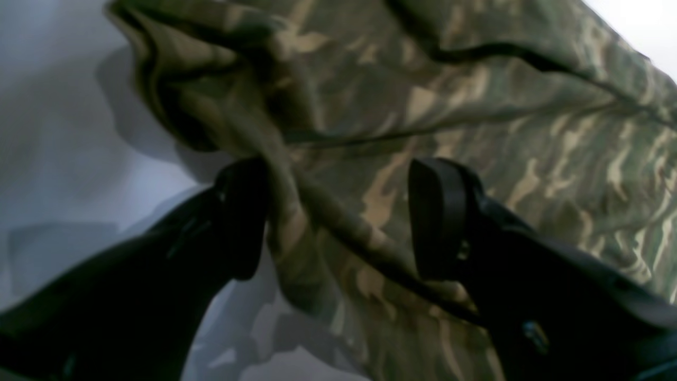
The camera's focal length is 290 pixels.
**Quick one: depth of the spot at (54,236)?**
In this image, the depth of the spot at (54,236) is roughly 13.3 centimetres.

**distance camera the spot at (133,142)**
The distance between the lens and the spot at (133,142) is 14.3 centimetres.

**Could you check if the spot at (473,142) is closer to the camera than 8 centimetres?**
no

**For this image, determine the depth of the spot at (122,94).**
Seen from the camera, the spot at (122,94) lies at a depth of 14.3 centimetres.

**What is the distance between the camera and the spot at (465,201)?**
The estimated depth of the spot at (465,201) from the camera is 7.6 centimetres.

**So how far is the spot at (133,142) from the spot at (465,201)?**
The spot at (133,142) and the spot at (465,201) sit about 15.6 centimetres from each other.

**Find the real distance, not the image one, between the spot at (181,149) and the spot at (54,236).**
The direct distance between the spot at (181,149) and the spot at (54,236) works out to 7.0 centimetres.

